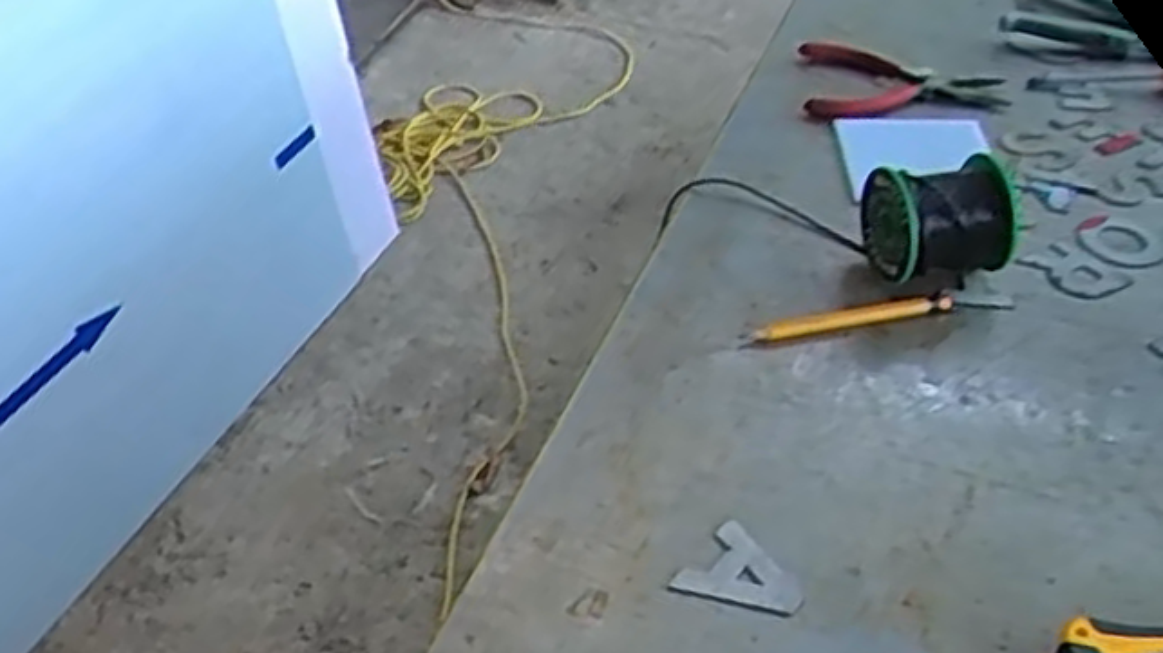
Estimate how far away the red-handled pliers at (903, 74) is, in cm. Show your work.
Opposite edges: (803, 104), (1009, 103)
Real size parallel to the image plane ~ 16.4 cm
Apparent size = sqrt((1009 - 803)**2 + (104 - 103)**2) = 206 px
Focal length ~ 1230 px
Depth = focal length * real size / apparent size = 1230 * 16.4 / 206 = 97.9 cm
